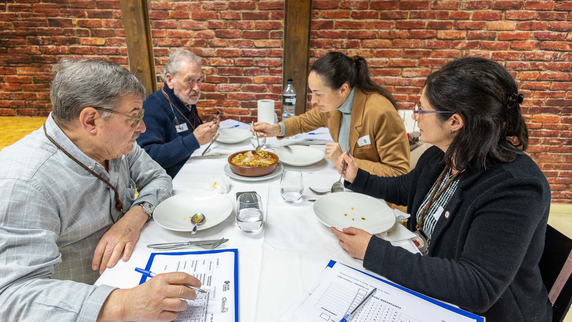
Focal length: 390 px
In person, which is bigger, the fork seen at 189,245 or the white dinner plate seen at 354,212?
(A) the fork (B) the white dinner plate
B

